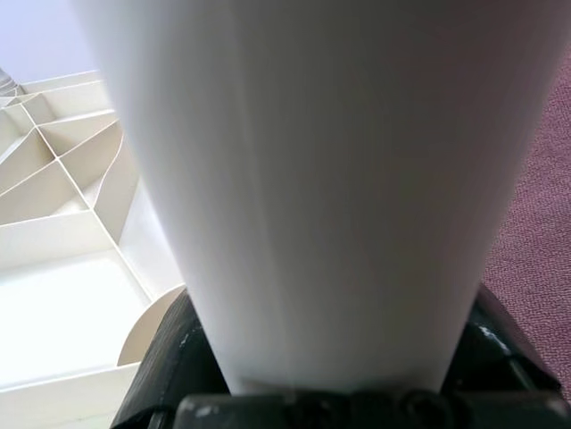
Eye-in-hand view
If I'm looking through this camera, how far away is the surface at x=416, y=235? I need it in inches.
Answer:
2 in.
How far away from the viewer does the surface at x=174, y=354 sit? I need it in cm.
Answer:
6 cm.
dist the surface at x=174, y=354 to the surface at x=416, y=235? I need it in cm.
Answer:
4 cm.
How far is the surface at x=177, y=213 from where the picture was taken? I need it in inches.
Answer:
2 in.
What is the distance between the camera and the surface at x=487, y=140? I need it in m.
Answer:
0.04 m.
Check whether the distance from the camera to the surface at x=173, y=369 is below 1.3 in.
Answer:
No.
